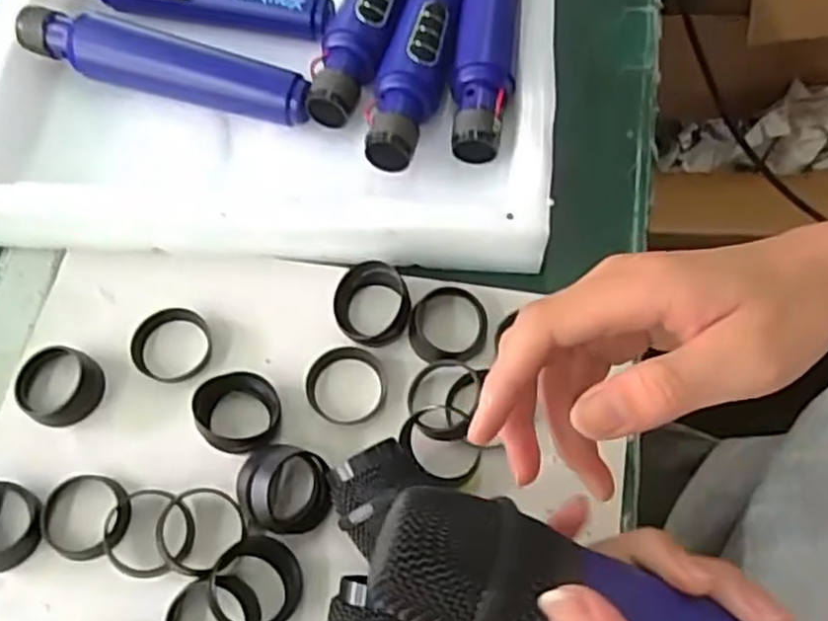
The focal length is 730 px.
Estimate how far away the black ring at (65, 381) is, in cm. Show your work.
Edges: (14, 387), (105, 387)
True size ≈ 5.1 cm
Size in pixels = 105 - 14 = 91 px
Depth = focal length · true size / size in pixels = 730 · 5.1 / 91 = 40.9 cm
